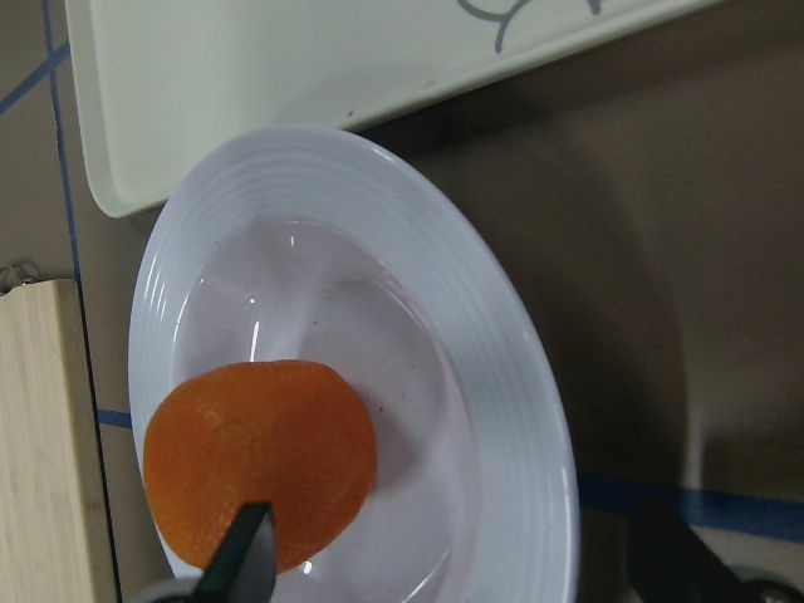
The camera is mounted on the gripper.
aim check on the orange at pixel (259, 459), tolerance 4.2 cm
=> no
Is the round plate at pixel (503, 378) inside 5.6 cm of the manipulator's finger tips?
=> yes
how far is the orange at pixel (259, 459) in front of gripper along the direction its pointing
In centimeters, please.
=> 1.0
